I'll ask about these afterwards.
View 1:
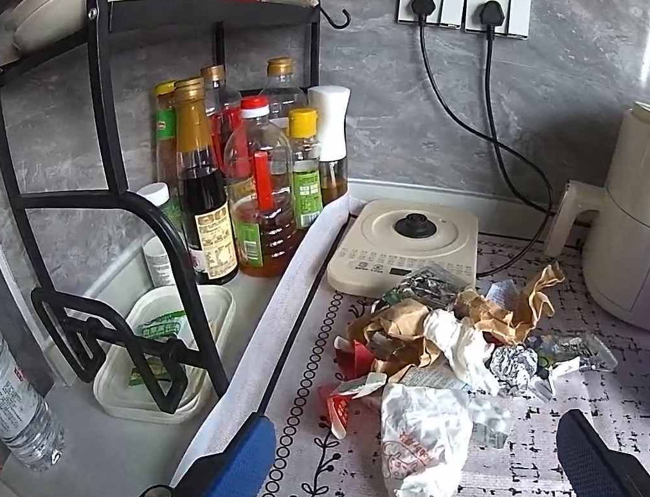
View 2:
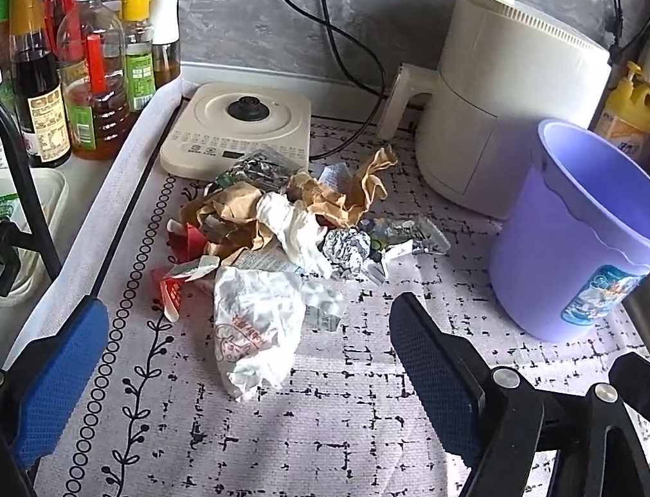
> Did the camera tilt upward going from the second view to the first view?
yes
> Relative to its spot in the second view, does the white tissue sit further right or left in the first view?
right
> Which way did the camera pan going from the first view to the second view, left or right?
right
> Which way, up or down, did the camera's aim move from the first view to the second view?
down
